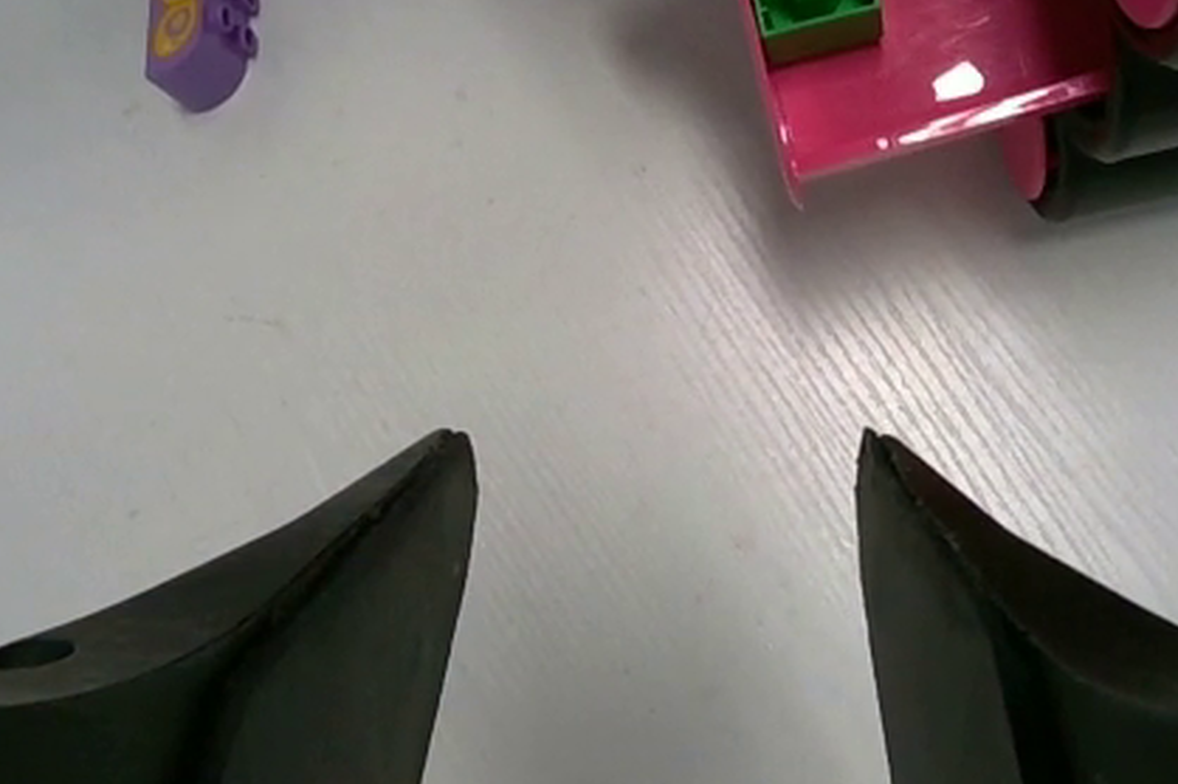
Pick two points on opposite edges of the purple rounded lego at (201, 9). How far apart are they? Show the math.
True span: about 3.7 cm
Endpoints: (151, 6), (257, 13)
Apparent span = sqrt((257 - 151)^2 + (13 - 6)^2) = 106 px
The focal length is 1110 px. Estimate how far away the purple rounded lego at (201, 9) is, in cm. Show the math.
Depth = focal length * true span / apparent span = 1110 * 3.7 / 106 = 38.7 cm
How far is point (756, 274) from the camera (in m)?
0.366
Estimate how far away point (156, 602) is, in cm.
8.9
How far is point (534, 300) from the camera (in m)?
0.371
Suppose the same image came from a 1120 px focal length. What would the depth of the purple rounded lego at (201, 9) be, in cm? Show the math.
Depth = focal length * true span / apparent span = 1120 * 3.7 / 106 = 39.1 cm
